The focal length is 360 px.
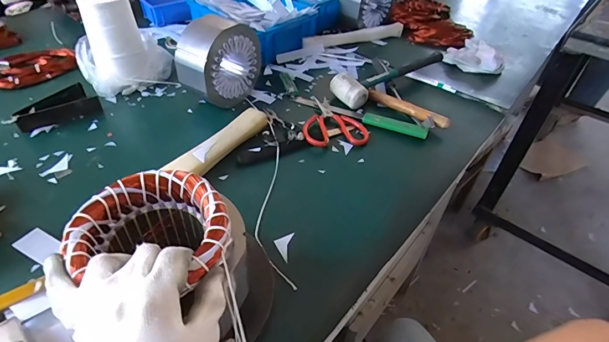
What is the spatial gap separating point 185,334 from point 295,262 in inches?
8.53

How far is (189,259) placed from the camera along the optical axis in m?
0.27

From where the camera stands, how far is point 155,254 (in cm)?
25.8

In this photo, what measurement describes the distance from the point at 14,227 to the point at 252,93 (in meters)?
0.43

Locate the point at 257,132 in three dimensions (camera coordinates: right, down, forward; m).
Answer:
(-0.079, -0.065, 0.597)

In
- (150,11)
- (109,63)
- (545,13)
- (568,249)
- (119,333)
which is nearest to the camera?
(119,333)

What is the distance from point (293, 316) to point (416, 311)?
90.5 centimetres

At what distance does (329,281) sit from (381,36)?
0.71m

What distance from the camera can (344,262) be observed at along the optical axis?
46.5cm

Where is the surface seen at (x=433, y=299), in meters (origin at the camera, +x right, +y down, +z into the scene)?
(0.424, 0.422, 1.166)

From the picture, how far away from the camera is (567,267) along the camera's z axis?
1.17 meters

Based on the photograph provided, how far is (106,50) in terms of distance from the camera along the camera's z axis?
26.02 inches

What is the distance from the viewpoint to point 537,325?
1.12 meters

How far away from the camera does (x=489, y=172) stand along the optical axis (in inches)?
63.50

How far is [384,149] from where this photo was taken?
1.983 feet

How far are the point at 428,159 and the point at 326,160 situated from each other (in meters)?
0.18

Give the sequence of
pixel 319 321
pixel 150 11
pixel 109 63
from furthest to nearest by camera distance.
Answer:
pixel 150 11 → pixel 109 63 → pixel 319 321

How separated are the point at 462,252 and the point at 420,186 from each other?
81.3 centimetres

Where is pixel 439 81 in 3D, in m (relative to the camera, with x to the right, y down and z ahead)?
(0.294, -0.195, 0.772)

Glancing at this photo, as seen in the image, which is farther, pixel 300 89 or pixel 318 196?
pixel 300 89

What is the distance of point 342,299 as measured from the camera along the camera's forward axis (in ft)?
1.38

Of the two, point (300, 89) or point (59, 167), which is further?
point (300, 89)

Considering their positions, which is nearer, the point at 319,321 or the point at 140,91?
the point at 319,321
